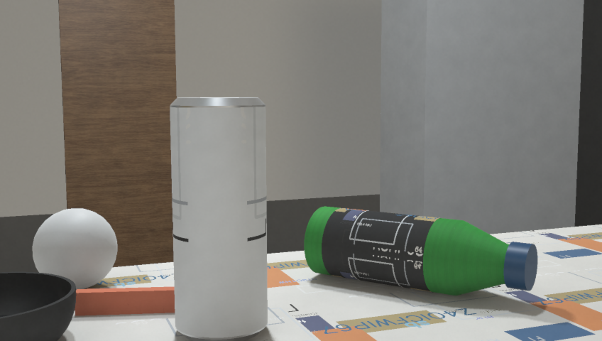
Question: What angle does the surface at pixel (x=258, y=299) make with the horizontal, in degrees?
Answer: 90

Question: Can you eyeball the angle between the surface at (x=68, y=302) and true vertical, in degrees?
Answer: 2

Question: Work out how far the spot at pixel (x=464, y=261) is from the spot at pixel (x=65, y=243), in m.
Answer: 0.261

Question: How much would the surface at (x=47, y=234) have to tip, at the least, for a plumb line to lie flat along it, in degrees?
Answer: 30

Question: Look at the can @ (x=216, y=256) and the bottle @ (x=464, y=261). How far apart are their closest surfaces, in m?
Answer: 0.090

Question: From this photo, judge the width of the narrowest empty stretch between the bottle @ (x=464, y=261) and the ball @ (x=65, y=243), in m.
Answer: 0.133

